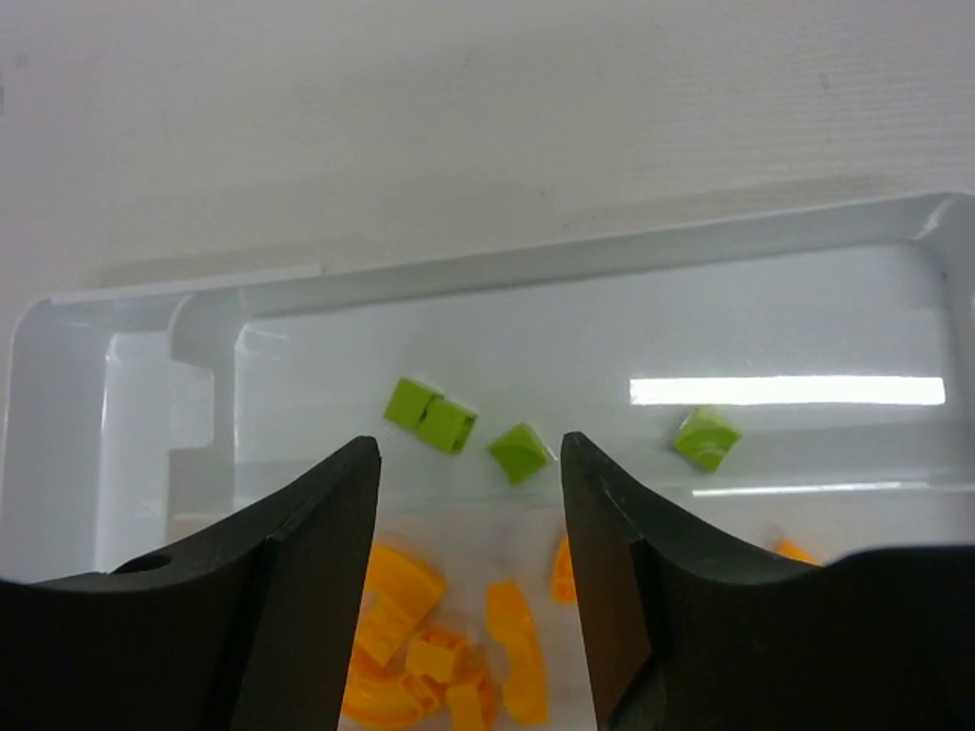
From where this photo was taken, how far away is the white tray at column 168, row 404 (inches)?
Approximately 10.0 in.
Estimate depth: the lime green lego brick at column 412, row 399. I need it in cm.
Approximately 21.0 cm.
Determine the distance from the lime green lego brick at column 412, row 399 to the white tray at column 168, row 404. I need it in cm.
Approximately 11.8 cm.
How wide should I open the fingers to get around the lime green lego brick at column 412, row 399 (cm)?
Approximately 1.4 cm.
